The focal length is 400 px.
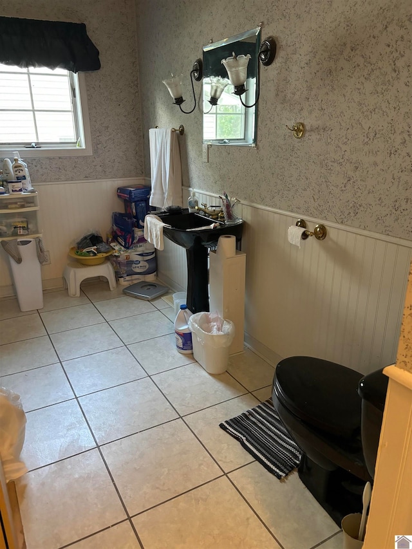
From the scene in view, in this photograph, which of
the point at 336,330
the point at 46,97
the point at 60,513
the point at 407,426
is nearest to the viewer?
the point at 407,426

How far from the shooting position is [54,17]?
126 inches

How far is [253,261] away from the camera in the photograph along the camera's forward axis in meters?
2.53

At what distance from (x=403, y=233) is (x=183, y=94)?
203 centimetres

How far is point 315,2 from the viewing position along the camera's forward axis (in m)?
1.78

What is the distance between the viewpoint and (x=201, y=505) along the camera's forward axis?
1.59 metres

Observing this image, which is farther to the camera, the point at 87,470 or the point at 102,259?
the point at 102,259

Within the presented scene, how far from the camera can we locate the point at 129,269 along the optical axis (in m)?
3.79

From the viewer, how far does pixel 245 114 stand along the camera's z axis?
7.75ft

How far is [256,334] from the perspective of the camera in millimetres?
2643

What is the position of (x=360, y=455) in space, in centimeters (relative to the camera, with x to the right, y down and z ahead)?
(50, 58, 128)

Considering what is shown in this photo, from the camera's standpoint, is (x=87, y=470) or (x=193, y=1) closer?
(x=87, y=470)

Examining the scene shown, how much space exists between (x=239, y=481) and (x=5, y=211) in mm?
2566

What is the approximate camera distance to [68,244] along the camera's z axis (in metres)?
3.76

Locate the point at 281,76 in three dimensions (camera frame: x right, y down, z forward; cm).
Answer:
(39, -102, 205)

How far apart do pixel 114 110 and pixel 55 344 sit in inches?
85.1

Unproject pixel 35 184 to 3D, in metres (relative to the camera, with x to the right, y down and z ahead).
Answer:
(-1.48, -0.79, 3.47)

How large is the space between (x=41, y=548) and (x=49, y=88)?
3317mm

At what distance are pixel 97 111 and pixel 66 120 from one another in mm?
283

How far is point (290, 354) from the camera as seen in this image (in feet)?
7.73

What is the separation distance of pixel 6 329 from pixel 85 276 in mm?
831

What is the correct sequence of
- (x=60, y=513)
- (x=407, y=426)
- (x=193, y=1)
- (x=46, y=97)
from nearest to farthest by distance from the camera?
(x=407, y=426)
(x=60, y=513)
(x=193, y=1)
(x=46, y=97)

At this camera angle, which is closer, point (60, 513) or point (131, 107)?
point (60, 513)
